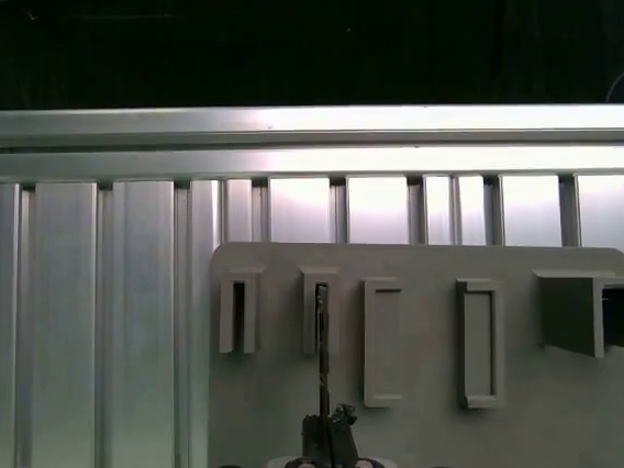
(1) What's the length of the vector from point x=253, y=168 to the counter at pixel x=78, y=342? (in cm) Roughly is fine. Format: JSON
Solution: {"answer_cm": 12}
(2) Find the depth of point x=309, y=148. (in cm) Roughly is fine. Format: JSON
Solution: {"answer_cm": 22}
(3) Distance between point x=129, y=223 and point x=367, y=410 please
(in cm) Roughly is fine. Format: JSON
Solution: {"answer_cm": 15}
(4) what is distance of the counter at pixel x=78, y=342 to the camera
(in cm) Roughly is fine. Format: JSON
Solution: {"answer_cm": 21}
